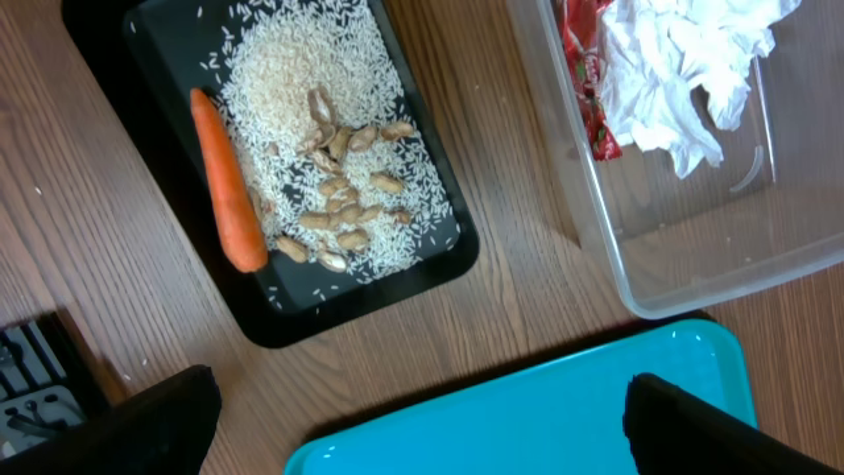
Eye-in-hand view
[request] how far do my fingers have to go to hit the red wrapper, each way
[reply] Right by 96mm / up by 73mm / forward by 234mm
[request] What's the left-right, up-down, front-back correction to get the jaws on the black tray seen at [100, 20]?
[reply] Left by 217mm / up by 79mm / forward by 249mm
[request] State the up/down offset of the bare teal tray seen at [532, 422] from the gripper's pointing line in the gripper frame.
[reply] Down by 245mm
[request] What's the distance from the claw tips to the carrot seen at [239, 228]?
[reply] Approx. 254mm
[request] Left/right offset of the bare teal tray seen at [532, 422] with respect to the end effector?
[reply] Right by 97mm
